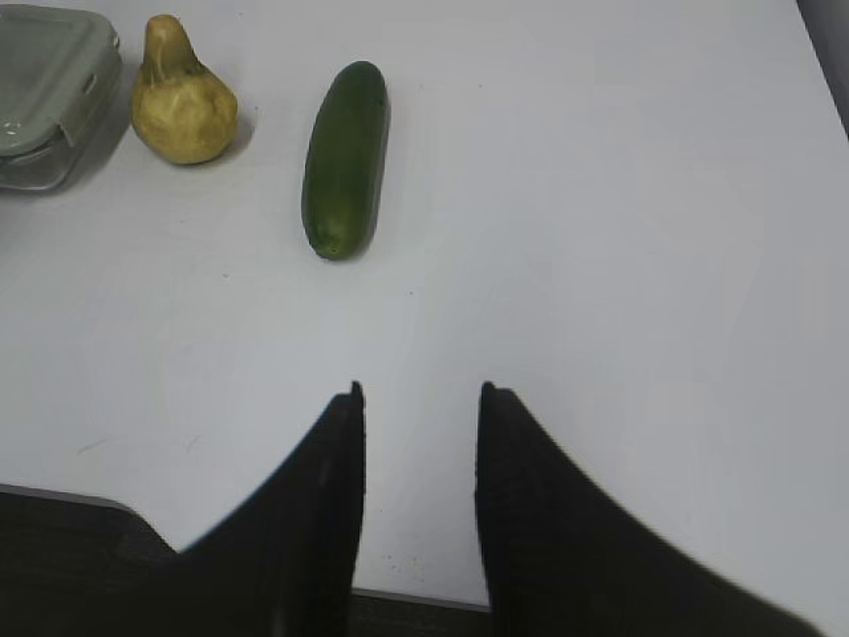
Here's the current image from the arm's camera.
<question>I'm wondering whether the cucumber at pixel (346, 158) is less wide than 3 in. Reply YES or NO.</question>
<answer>YES</answer>
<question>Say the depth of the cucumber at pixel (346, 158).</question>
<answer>Estimated at 0.42 m.</answer>
